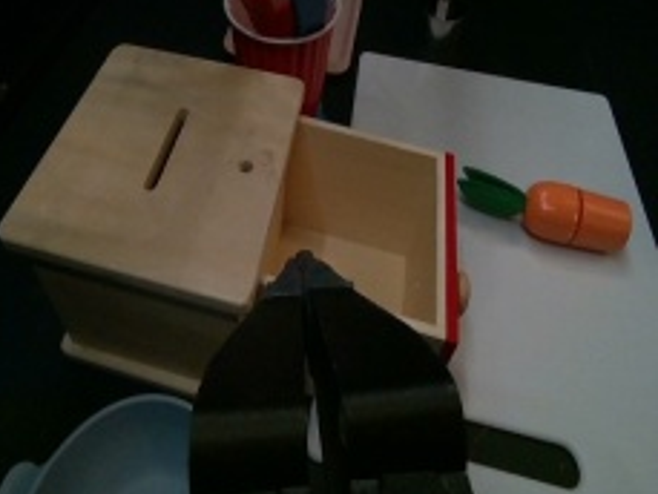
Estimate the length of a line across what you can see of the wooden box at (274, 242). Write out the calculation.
True span ≈ 25.6 cm
Edge pixels: (22, 192), (455, 279)
Apparent span = √((455 − 22)² + (279 − 192)²) = 442 px
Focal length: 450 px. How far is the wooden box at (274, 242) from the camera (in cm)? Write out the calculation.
Depth = focal length × true span / apparent span = 450 × 25.6 / 442 = 26.1 cm
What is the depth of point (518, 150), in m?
0.45
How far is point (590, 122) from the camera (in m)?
0.47
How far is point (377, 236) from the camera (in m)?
0.36
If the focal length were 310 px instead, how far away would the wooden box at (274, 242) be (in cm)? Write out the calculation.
Depth = focal length × true span / apparent span = 310 × 25.6 / 442 = 18.0 cm
